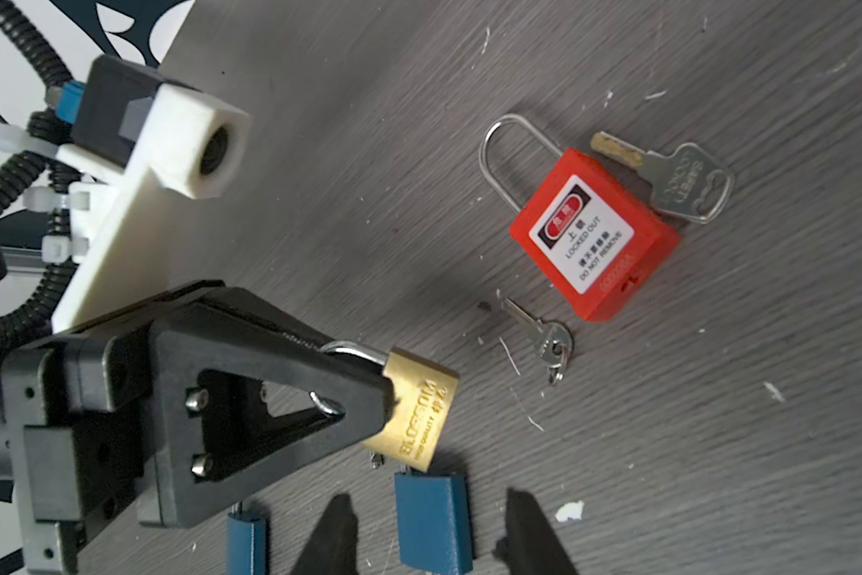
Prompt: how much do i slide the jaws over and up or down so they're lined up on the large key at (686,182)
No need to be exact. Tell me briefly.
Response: That's 9 cm right and 2 cm up.

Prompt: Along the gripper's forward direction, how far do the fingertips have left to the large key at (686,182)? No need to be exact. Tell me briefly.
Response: Estimated 10 cm.

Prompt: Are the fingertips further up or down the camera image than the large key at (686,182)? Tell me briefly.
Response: The fingertips are further down in the camera image.

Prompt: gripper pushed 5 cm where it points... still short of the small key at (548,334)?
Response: Yep

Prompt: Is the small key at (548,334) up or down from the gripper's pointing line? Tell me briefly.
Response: The gripper should go down.

